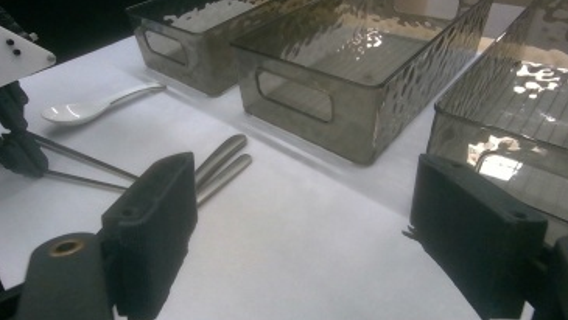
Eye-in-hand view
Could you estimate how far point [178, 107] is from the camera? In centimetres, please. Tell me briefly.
From where the picture was taken, point [178, 107] is about 37.4 centimetres away.
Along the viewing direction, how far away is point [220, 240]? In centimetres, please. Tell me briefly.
Point [220, 240] has a depth from the camera of 23.9 centimetres.
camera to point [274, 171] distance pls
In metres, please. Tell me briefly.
Measured from the camera, point [274, 171] is 0.287 metres away.
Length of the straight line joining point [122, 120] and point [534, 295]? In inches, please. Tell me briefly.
The straight-line distance between point [122, 120] and point [534, 295] is 14.9 inches.
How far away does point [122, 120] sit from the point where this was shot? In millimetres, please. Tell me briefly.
The distance between the lens and point [122, 120] is 362 millimetres.
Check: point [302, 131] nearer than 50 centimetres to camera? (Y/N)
Y
